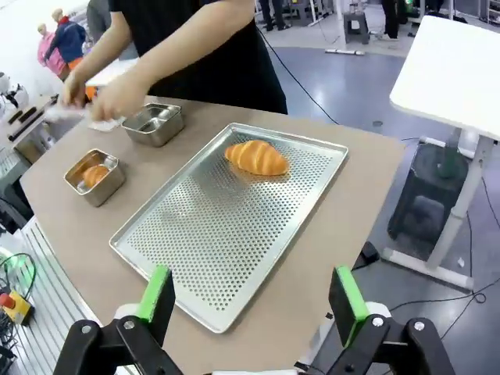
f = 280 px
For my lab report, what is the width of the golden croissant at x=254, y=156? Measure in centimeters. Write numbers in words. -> Seven centimetres.
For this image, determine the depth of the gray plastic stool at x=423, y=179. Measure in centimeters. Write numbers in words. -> Ninety-nine centimetres.
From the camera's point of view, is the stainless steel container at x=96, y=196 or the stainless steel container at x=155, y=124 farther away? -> The stainless steel container at x=155, y=124.
